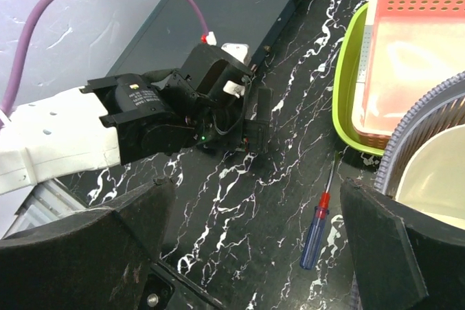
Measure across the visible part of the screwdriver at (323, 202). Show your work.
Actual size ≈ 19.5 cm
Endpoints: (306, 268), (337, 151)
Size in pixels = √((337 - 306)² + (268 - 151)²) = 121 px
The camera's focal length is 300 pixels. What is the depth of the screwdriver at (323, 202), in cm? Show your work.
Distance from the camera = focal length × actual size / size in pixels = 300 × 19.5 / 121 = 48.3 cm
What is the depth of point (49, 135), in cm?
23.3
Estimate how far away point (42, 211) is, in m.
0.622
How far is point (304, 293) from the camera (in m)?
0.452
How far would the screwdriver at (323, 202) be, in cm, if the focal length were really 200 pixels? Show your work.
Distance from the camera = focal length × actual size / size in pixels = 200 × 19.5 / 121 = 32.2 cm
